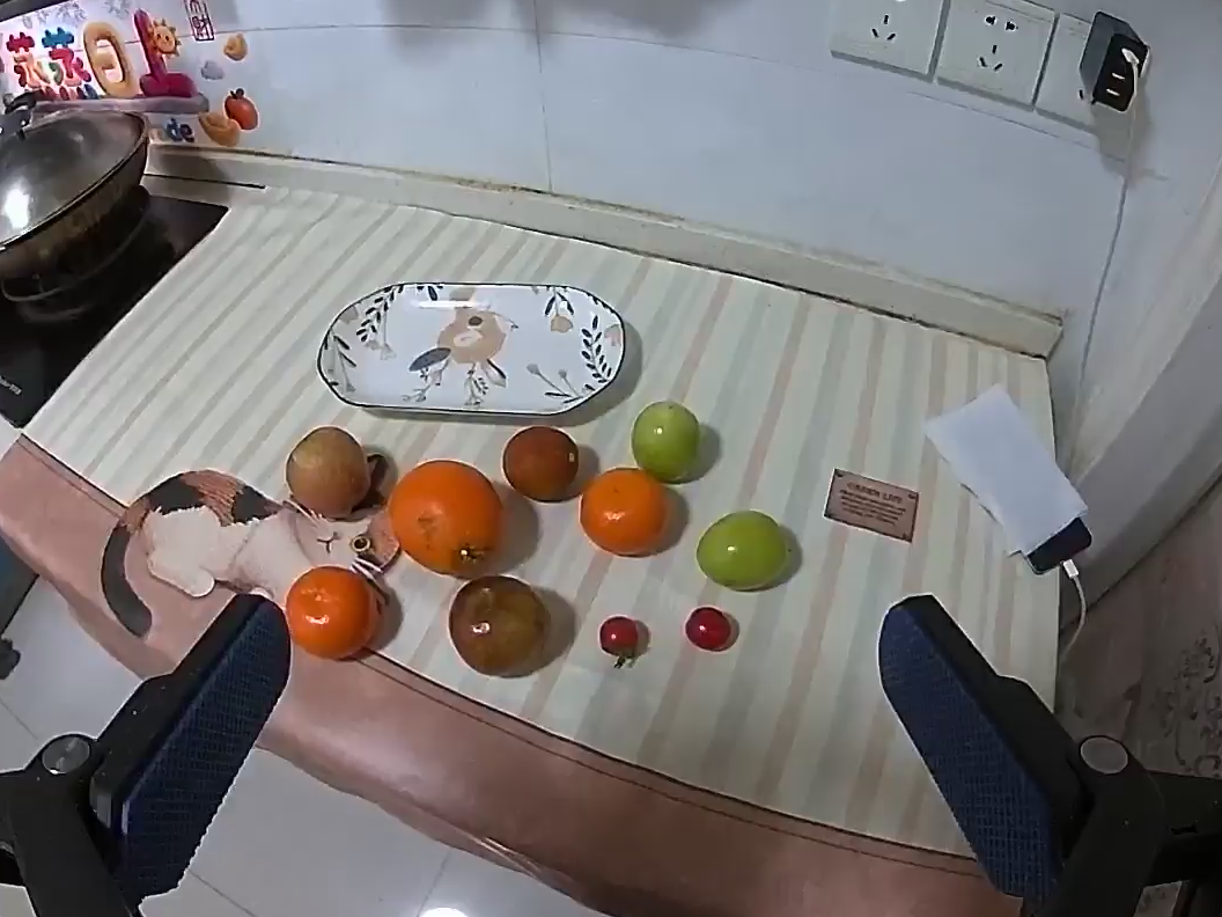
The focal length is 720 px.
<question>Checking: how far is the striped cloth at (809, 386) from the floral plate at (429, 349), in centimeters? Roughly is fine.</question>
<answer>Roughly 35 centimeters in a straight line.</answer>
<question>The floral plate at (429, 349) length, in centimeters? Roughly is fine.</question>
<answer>About 28 centimeters, I think.</answer>
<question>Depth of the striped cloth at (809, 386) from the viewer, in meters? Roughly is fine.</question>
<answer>0.62 meters from the camera.</answer>
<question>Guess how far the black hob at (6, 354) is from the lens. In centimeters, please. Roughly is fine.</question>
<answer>I'd estimate 70 centimeters.</answer>
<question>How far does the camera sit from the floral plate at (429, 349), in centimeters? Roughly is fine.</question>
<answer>Around 65 centimeters.</answer>
